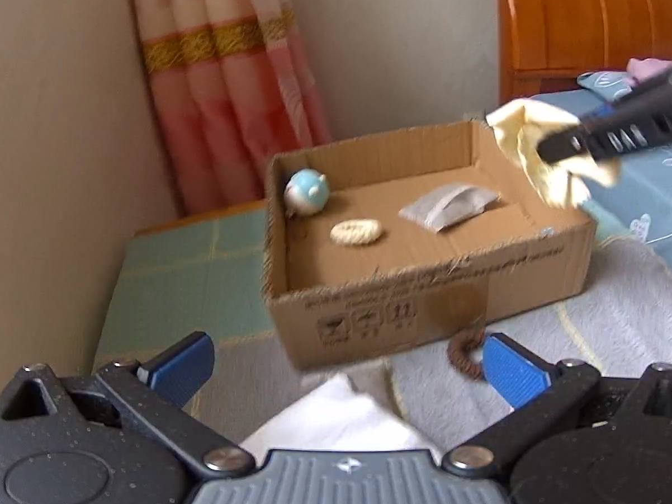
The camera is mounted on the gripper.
teleop here, will the blue-white plush ball fit between the pads at 8 centimeters open? Reply YES or NO.

YES

Which is the more distant of the brown scrunchie and the blue-white plush ball?

the blue-white plush ball

How much distance separates the camera from the grey blanket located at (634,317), in cm?

about 29.3 centimeters

